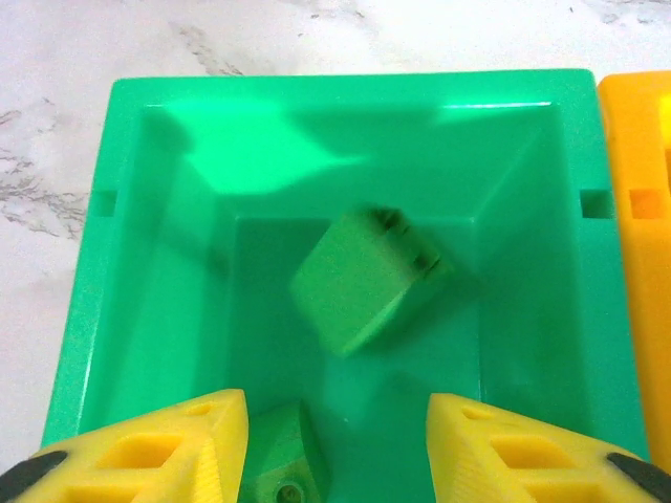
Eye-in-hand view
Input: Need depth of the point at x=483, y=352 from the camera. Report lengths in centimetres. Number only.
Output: 14.9
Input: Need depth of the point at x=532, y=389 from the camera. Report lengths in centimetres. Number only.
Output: 11.0
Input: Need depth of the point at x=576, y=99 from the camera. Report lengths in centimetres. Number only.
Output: 9.4
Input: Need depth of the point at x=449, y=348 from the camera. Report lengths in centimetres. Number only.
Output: 15.4
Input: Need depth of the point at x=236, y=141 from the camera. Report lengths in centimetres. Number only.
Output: 11.6
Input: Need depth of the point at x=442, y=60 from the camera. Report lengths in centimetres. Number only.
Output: 19.0
